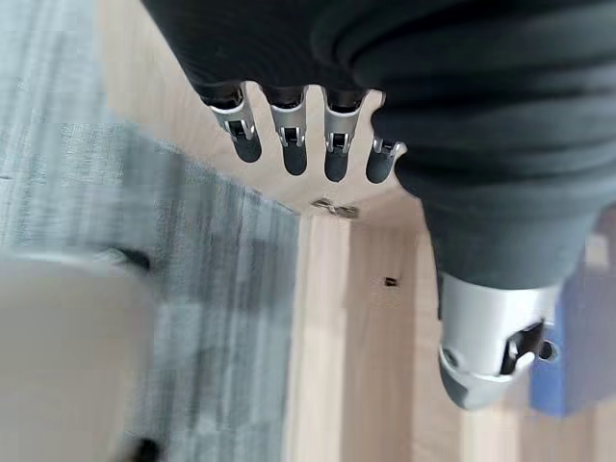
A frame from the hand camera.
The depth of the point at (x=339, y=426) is 0.67 metres.
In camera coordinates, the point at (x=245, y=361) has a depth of 0.65 metres.
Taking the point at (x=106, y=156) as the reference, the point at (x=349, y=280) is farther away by 0.15 metres.
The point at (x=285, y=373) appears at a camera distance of 0.69 metres.
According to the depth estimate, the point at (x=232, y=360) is 0.63 metres from the camera.
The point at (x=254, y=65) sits 0.08 metres from the camera.
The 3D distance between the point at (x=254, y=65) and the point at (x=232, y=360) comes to 0.64 metres.
